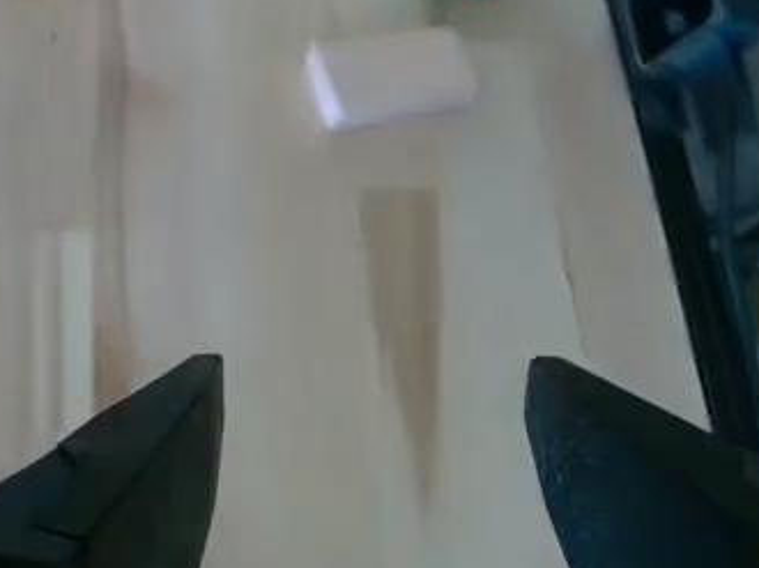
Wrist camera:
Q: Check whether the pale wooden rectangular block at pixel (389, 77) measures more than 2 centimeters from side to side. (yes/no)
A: yes
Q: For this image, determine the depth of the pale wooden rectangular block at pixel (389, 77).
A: 29.0 centimeters
